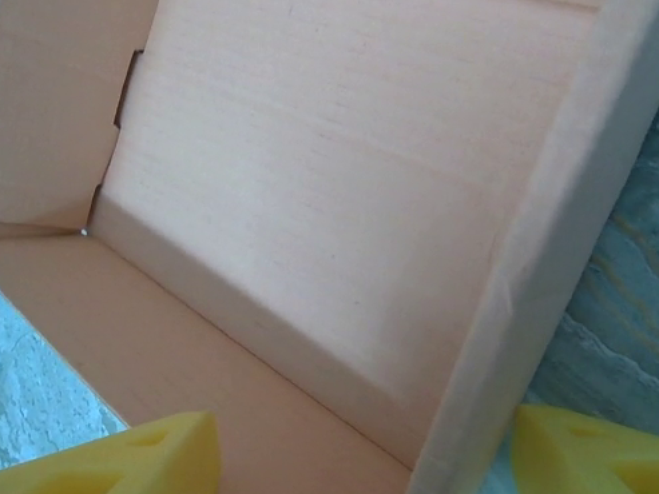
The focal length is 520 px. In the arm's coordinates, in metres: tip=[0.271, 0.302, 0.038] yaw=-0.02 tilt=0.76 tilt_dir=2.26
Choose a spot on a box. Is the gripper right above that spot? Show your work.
Box: pixel (293, 167)
Spot straight below the gripper: (417, 409)
Offset right in the picture ≈ -0.031 m
Offset up in the picture ≈ 0.056 m
Picture right, in the arm's axes = (cos(yaw), sin(yaw)) = (cos(-0.02), sin(-0.02)) = (1.000, -0.020)
Picture up, in the arm's axes = (-sin(yaw), cos(yaw)) = (0.020, 1.000)
Move = offset right × picture right + offset up × picture up = -0.031 × (1.000, -0.020) + 0.056 × (0.020, 1.000) = (-0.030, 0.057) m
Target = tip + move = (0.271, 0.302) + (-0.030, 0.057) = (0.241, 0.359) m
Length of the move = √((-0.030)² + 0.057²) = 0.064 m
Lined up (within 0.02 m)? 0.064 ≥ 0.02, so no
